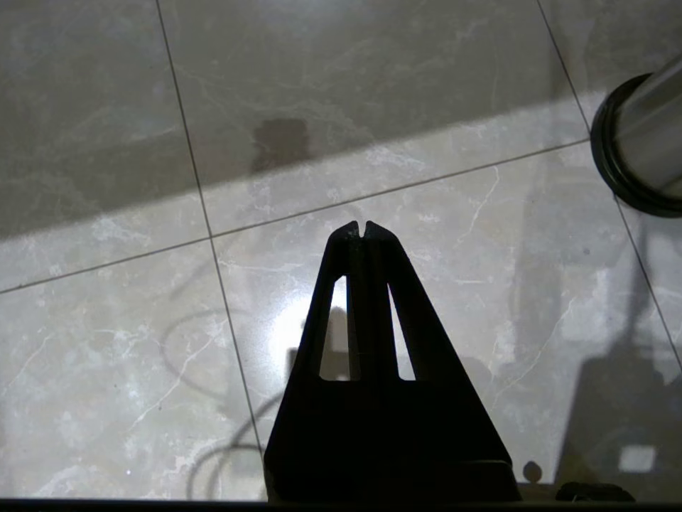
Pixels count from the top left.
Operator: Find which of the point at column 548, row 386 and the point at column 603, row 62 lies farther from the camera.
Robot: the point at column 603, row 62
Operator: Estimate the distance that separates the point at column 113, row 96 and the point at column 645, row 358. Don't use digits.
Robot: eighty-nine centimetres
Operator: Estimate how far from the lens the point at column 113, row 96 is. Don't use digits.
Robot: seventy-three centimetres
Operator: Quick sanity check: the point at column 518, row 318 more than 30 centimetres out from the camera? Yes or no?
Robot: yes
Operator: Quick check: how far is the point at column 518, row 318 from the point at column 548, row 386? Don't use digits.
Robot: ten centimetres
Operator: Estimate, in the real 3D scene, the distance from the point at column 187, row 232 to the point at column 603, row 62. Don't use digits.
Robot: seventy-one centimetres
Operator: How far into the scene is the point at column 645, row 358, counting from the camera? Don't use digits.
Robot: sixty-eight centimetres
